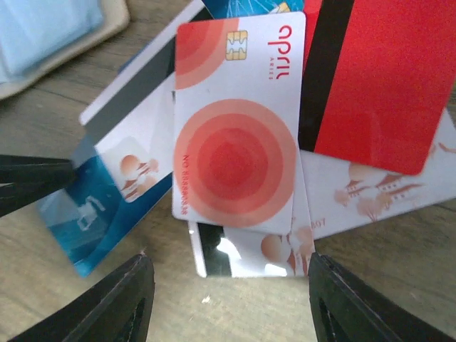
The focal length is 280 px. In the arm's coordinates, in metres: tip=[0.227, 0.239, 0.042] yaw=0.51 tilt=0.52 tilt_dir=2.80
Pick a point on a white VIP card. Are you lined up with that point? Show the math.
White VIP card: pixel (350, 195)
Going straight down, the gripper lands at: (251, 248)
Gap right in the picture ≈ 0.039 m
Gap up in the picture ≈ 0.024 m
Picture right, in the arm's axes = (cos(yaw), sin(yaw)) = (cos(0.51), sin(0.51)) = (0.873, 0.488)
Picture up, in the arm's axes = (-sin(yaw), cos(yaw)) = (-0.488, 0.873)
Move = gap right * picture right + gap up * picture up = 0.039 * (0.873, 0.488) + 0.024 * (-0.488, 0.873) = (0.022, 0.040) m
New position = tip + move = (0.227, 0.239) + (0.022, 0.040) = (0.249, 0.279) m
Distance to move = sqrt(0.022^2 + 0.040^2) = 0.046 m
Lined up (within 0.02 m)? 0.046 >= 0.02, so no
